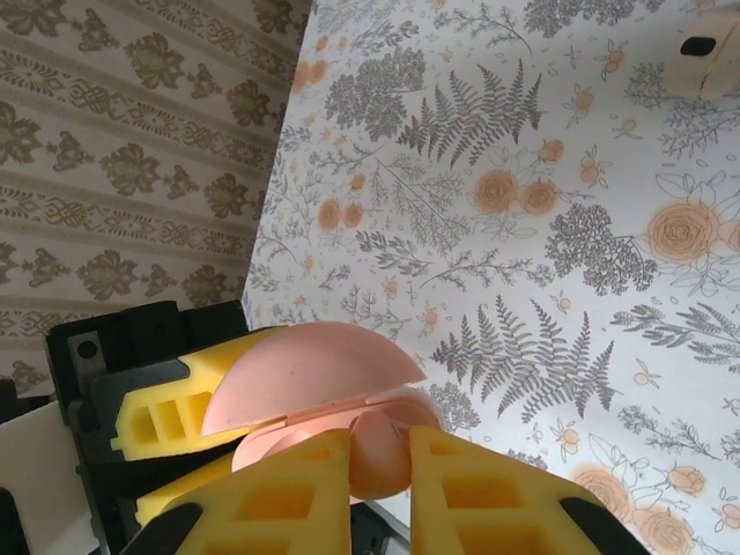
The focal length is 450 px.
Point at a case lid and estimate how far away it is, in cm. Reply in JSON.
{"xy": [319, 364], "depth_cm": 8.5}
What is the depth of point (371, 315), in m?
0.483
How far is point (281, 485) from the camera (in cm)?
7.1
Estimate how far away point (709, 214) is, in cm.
29.4
